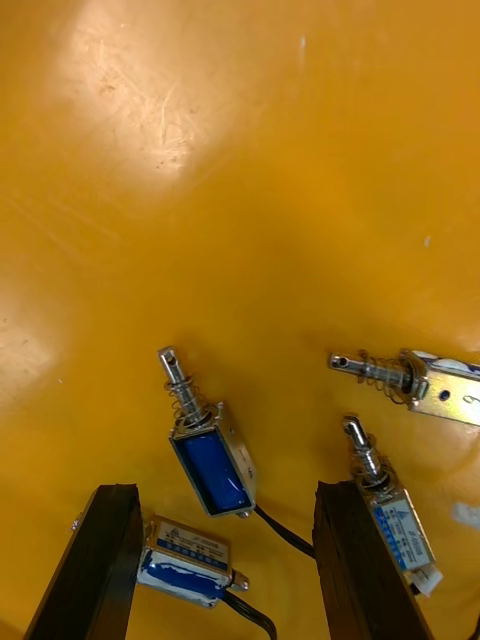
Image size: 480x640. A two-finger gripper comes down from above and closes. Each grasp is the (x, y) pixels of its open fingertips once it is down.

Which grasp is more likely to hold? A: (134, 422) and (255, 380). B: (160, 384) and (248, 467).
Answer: A

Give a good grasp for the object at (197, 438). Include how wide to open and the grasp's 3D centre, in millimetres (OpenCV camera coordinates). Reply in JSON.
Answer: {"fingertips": [[147, 448], [266, 405]], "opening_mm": 39, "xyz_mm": [-7, 35, 118]}

